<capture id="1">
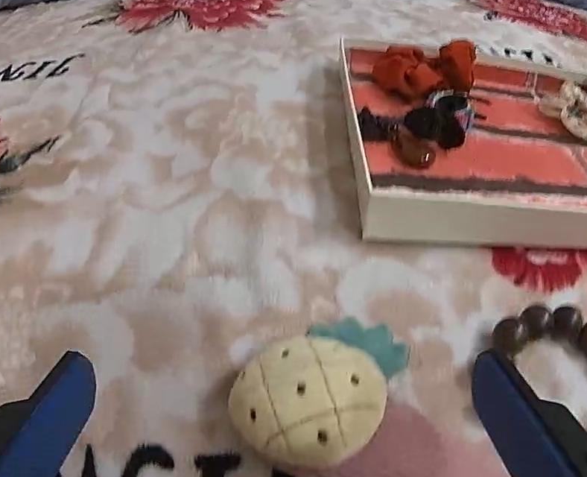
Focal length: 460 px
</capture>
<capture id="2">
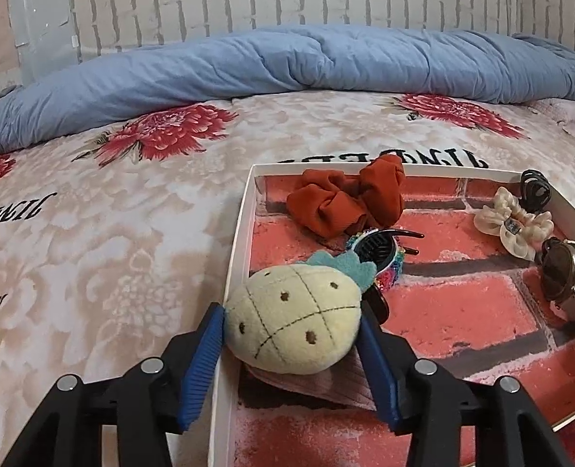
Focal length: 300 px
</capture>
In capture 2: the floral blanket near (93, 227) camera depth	25.0cm
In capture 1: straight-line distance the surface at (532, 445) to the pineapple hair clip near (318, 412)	8.7cm
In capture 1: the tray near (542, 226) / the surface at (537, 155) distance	12.1cm
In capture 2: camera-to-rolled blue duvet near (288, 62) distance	55.7cm
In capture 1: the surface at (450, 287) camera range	24.1cm
